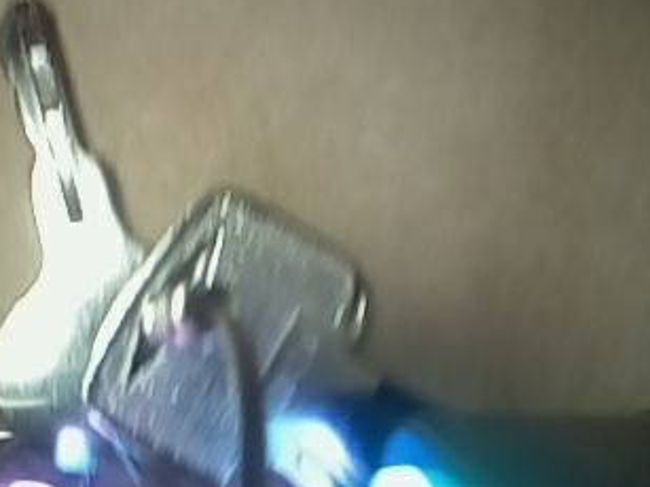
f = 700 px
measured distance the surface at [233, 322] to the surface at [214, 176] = 0.6 inches.
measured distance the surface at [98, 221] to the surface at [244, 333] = 0.7 inches.
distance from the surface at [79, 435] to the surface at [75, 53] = 1.5 inches.
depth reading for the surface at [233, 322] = 2.7 inches.
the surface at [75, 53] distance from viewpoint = 2.8 inches.
